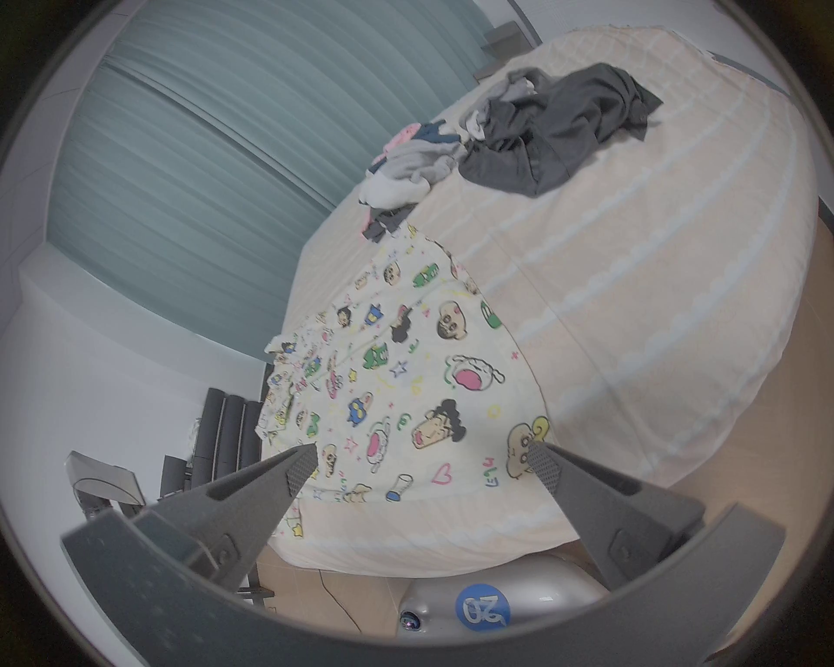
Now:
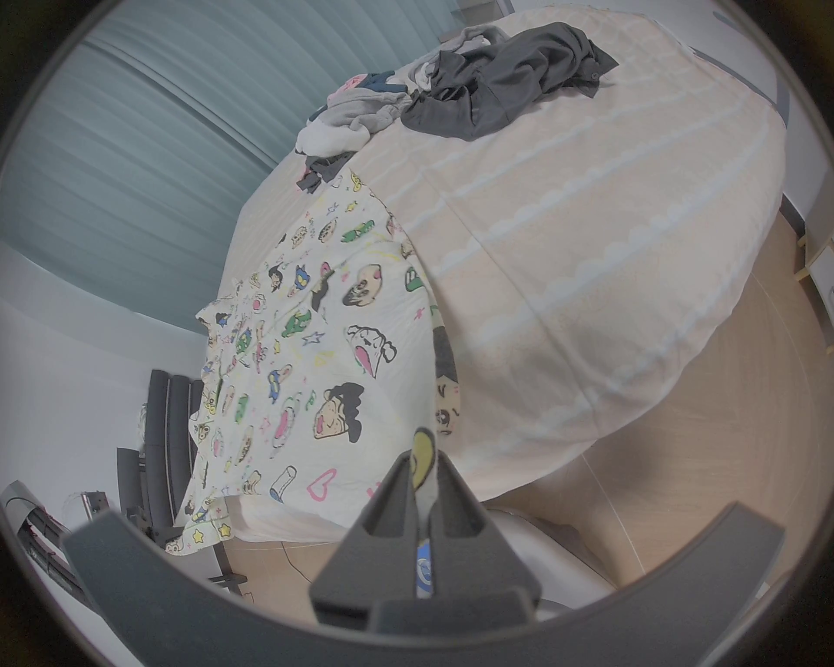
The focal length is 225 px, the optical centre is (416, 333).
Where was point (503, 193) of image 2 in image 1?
[574, 259]
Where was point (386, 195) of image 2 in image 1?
[456, 253]
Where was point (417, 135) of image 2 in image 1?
[478, 189]
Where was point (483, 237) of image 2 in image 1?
[558, 307]
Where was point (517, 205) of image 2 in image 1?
[588, 273]
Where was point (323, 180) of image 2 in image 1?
[388, 230]
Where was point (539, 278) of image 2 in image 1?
[612, 351]
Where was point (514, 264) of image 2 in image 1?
[589, 337]
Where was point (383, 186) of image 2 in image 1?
[451, 243]
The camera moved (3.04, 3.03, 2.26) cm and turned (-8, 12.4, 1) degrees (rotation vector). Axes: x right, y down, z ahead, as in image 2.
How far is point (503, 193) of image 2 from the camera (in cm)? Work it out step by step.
Same point in image 1: (574, 259)
Lens distortion: too large to triangulate
Estimated depth ≈ 19.2 cm
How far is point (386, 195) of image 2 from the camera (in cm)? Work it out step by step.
Same point in image 1: (456, 253)
Lens distortion: too large to triangulate
Estimated depth ≈ 28.0 cm
